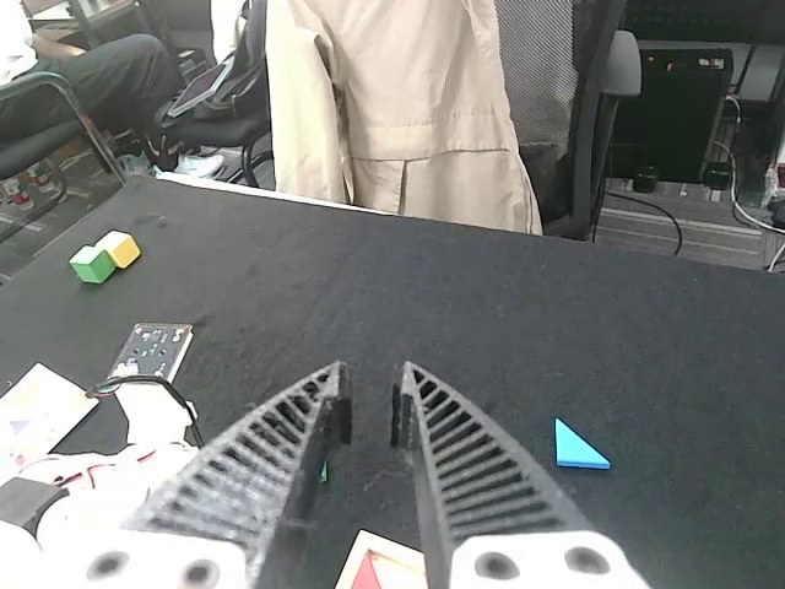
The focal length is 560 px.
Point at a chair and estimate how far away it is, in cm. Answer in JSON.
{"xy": [558, 100], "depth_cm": 72.8}
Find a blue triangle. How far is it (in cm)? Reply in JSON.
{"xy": [577, 448], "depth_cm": 39.4}
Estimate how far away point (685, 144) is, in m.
1.293
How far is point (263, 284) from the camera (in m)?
0.586
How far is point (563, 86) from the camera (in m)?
0.720
